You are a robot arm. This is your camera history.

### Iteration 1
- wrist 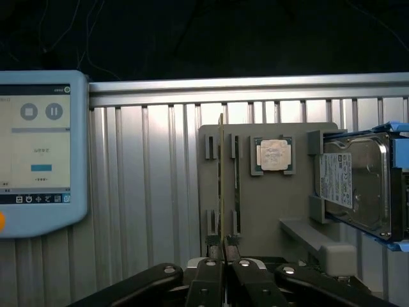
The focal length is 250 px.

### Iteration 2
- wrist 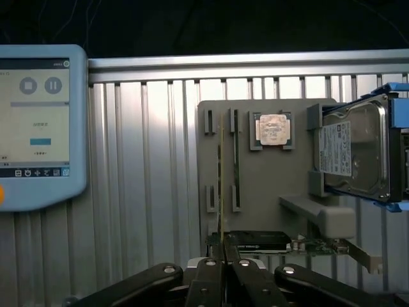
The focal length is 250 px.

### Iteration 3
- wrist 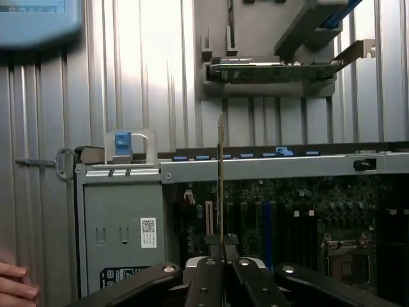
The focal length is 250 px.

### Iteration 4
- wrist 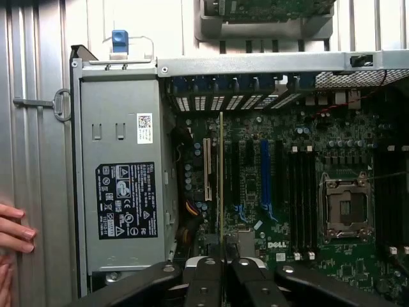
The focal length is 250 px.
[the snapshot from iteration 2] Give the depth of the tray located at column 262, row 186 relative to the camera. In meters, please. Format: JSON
{"answer_m": 0.371}
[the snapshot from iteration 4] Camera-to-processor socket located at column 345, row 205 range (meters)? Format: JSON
{"answer_m": 0.358}
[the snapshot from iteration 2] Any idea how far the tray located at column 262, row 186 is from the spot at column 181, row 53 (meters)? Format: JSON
{"answer_m": 0.985}
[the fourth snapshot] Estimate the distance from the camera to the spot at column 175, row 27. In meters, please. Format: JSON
{"answer_m": 0.375}
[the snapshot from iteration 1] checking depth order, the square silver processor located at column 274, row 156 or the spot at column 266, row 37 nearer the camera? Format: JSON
{"answer": "square silver processor located at column 274, row 156"}
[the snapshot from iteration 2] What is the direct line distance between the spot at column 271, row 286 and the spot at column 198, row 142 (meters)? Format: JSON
{"answer_m": 0.302}
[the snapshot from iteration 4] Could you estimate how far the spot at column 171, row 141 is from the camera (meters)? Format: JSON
{"answer_m": 0.306}
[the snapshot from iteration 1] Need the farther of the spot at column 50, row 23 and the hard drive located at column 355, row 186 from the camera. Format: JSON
{"answer": "spot at column 50, row 23"}
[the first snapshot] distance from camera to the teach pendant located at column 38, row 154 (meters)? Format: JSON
{"answer_m": 0.342}
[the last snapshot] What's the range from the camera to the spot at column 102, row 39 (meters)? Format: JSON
{"answer_m": 0.374}
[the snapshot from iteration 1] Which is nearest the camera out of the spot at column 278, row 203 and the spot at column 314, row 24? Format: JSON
{"answer": "spot at column 278, row 203"}
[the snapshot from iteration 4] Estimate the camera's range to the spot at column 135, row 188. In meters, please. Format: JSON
{"answer_m": 0.213}
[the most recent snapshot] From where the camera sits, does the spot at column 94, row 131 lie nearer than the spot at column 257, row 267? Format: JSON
{"answer": false}
